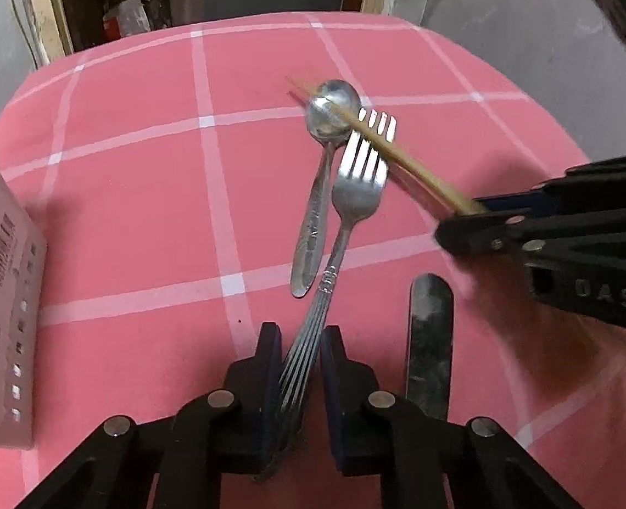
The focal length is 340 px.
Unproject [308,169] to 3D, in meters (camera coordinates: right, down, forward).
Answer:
(-0.002, -0.044, 0.170)

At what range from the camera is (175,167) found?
162 millimetres

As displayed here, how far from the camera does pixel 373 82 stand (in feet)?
0.70

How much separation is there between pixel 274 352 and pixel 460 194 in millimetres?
113

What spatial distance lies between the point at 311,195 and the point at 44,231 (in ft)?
0.46

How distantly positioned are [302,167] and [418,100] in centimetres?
10.7

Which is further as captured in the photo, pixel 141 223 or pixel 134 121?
pixel 134 121

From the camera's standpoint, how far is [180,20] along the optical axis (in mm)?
1012

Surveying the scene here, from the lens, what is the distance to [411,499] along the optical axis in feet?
0.15

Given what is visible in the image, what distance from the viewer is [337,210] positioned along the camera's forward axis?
0.16m

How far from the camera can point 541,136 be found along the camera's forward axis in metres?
0.21

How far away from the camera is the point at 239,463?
6.4 centimetres

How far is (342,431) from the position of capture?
0.236 ft

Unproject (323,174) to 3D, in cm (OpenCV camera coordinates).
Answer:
(0.5, -4.0, 16.6)

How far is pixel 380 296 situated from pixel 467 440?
0.08 m

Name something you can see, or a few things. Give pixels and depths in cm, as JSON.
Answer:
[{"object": "pink checked tablecloth", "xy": [129, 219], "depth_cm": 14.5}, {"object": "steel fork", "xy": [355, 191], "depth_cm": 15.6}, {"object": "table knife", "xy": [429, 340], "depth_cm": 12.4}, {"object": "spoon", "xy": [330, 120], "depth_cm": 17.5}]

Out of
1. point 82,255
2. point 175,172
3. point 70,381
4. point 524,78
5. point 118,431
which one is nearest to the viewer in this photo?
point 118,431

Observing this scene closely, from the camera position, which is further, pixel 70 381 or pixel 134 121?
pixel 134 121
